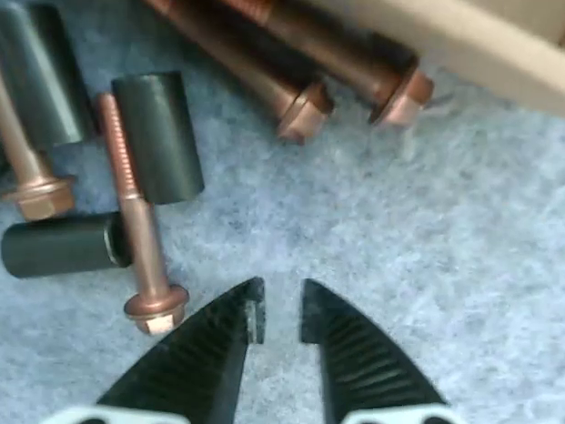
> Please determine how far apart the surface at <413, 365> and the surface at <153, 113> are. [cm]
8.7 centimeters
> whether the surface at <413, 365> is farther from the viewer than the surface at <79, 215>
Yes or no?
No
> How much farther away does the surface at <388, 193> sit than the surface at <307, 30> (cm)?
2.3 centimeters
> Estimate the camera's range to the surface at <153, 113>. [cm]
10.7 centimeters
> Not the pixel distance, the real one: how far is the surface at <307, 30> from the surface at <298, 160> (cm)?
3.7 centimeters
